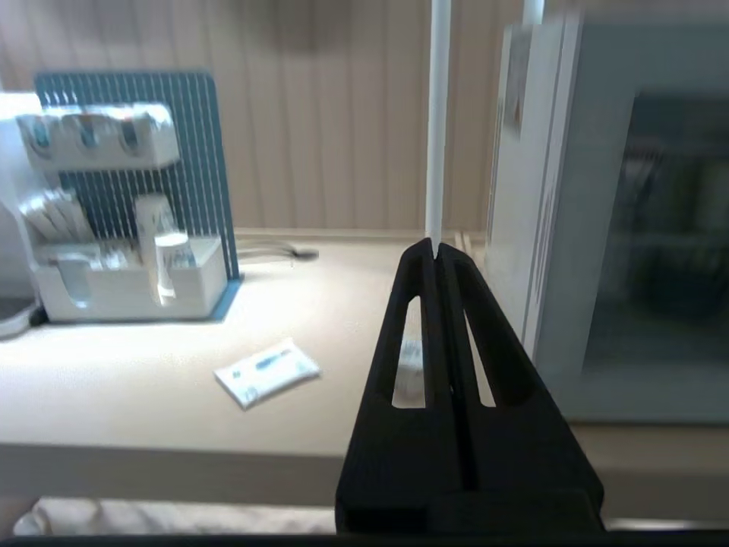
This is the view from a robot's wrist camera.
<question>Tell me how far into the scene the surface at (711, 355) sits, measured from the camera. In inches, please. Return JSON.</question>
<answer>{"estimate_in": 25.1}</answer>
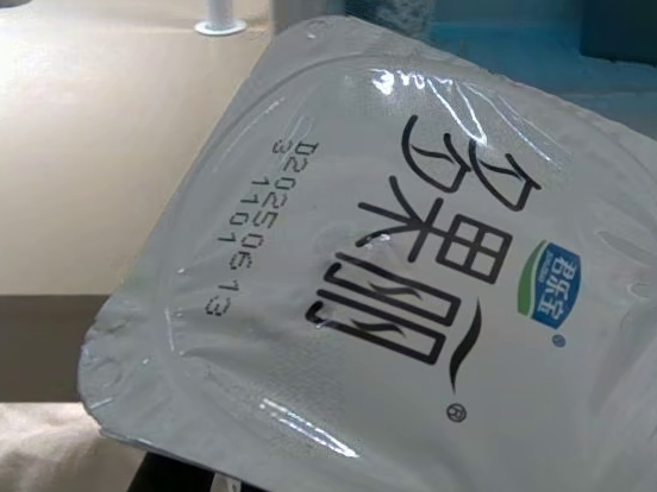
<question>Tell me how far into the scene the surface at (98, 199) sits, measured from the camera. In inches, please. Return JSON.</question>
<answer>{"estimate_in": 22.8}</answer>
